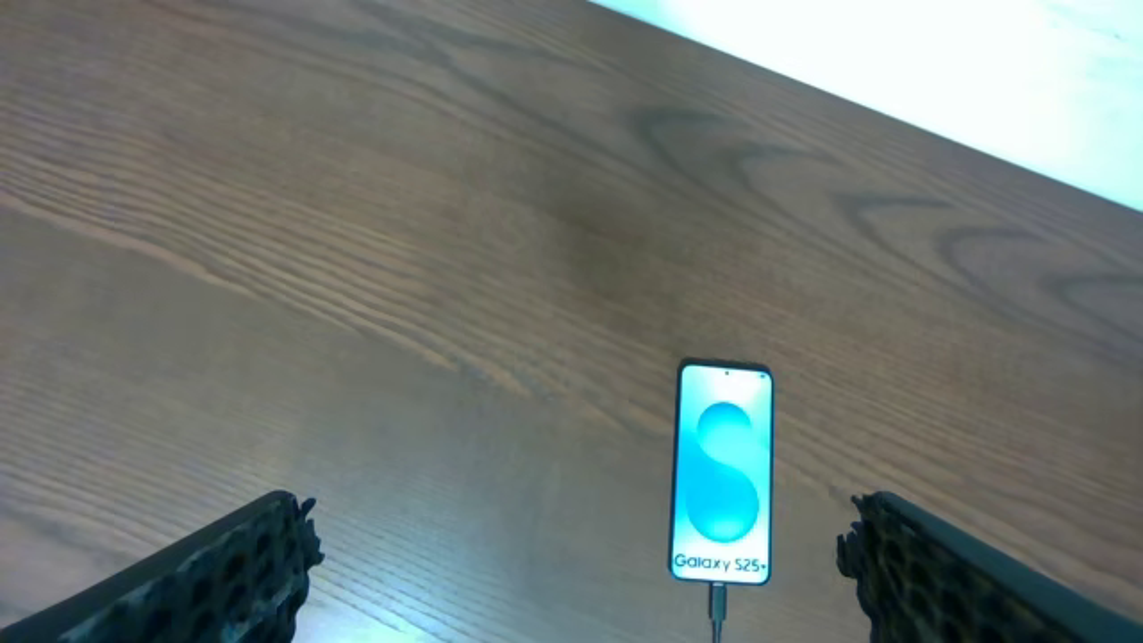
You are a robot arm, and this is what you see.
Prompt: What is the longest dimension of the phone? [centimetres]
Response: 15.9

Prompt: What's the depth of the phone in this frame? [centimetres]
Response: 44.5

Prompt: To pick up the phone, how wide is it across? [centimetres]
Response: 7.5

